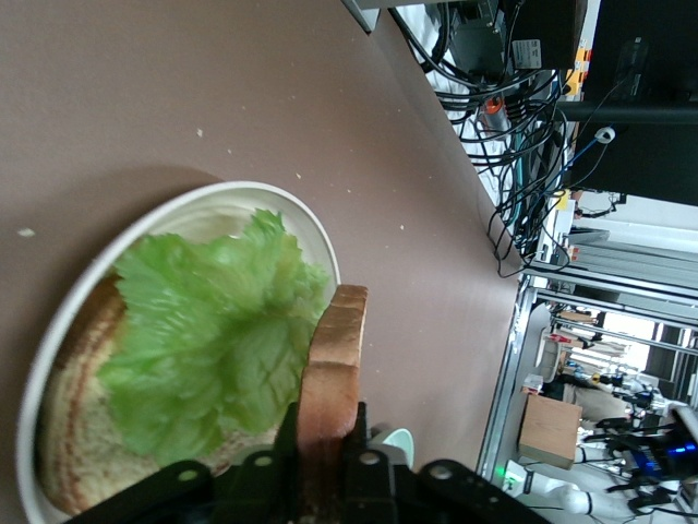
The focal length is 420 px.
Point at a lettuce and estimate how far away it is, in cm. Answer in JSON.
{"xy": [224, 311], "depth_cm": 20.0}
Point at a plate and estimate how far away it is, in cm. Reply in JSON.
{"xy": [216, 210], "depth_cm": 21.2}
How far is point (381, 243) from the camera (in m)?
0.423
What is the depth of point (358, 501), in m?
0.092
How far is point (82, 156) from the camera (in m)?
0.166
